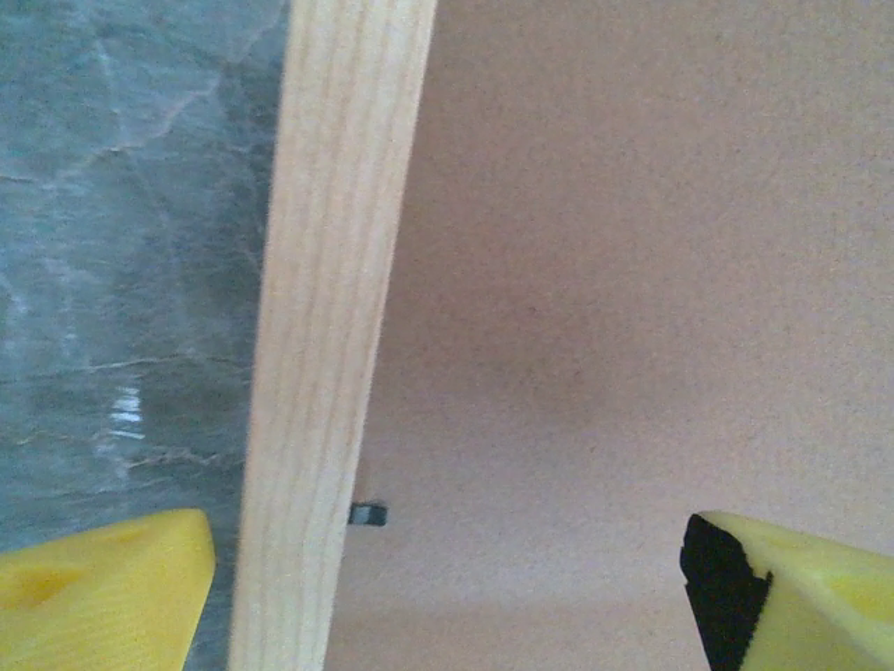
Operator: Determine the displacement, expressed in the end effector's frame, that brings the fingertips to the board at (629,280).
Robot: right 3.9 centimetres, then up 3.1 centimetres, then forward 4.5 centimetres
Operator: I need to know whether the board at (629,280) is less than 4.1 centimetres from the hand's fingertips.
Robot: no
